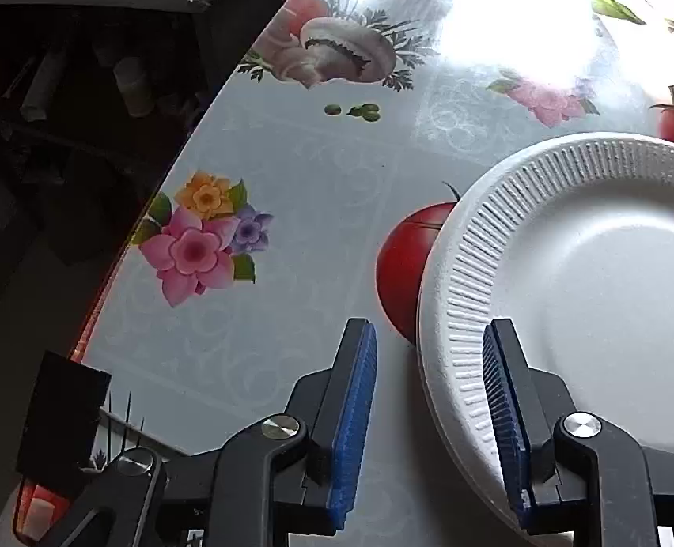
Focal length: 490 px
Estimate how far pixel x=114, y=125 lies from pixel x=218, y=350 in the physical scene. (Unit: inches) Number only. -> 21.7
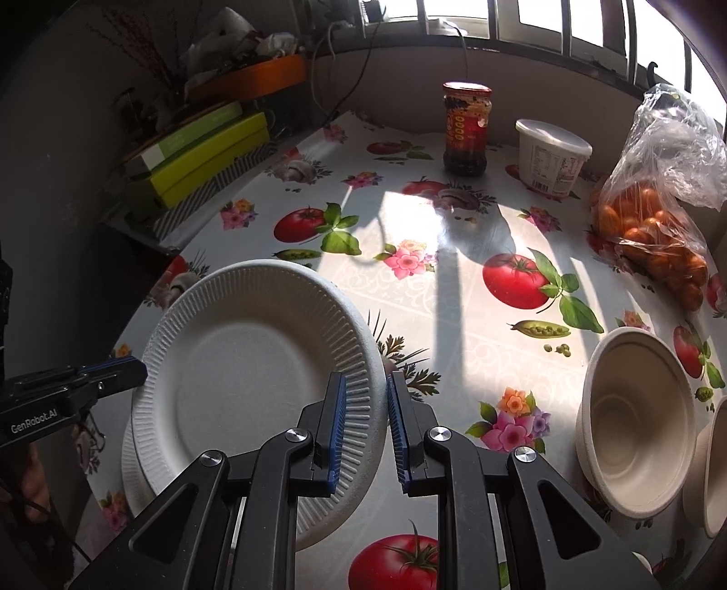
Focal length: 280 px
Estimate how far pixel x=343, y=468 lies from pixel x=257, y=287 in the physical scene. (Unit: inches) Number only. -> 4.6
